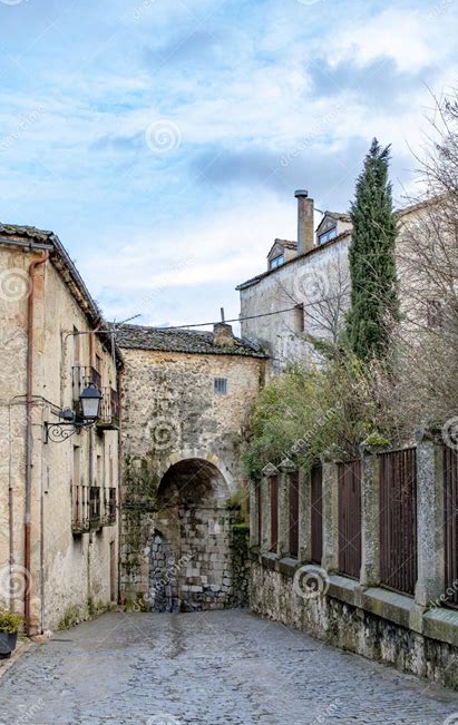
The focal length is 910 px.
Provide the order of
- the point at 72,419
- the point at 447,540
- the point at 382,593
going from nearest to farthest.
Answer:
the point at 447,540 < the point at 382,593 < the point at 72,419

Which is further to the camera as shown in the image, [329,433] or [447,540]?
[329,433]

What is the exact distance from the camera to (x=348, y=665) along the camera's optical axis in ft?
35.0

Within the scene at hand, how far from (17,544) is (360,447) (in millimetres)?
4836

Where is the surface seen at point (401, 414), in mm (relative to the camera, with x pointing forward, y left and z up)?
(12434, -2358, -715)

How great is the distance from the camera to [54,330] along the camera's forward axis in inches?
550

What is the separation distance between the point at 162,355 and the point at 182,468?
3.69 metres

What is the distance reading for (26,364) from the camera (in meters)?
12.8

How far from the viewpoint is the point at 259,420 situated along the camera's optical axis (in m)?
25.9

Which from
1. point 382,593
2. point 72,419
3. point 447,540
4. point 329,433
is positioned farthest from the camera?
point 329,433

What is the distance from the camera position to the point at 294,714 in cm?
734

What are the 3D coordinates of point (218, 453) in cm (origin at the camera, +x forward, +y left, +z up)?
(2640, 29, -265)

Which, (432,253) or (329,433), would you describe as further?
(329,433)

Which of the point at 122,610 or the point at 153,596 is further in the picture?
the point at 153,596

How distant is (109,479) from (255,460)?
3.91m

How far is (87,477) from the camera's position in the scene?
17662 mm

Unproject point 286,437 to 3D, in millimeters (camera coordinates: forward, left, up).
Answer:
(21411, -1361, -1754)

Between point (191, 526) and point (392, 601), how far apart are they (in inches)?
720

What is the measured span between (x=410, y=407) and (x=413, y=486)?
4.47 ft

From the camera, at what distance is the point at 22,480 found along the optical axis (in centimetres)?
1256

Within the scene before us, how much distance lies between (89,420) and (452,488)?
22.6ft

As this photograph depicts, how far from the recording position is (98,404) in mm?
13529

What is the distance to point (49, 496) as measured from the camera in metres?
13.3
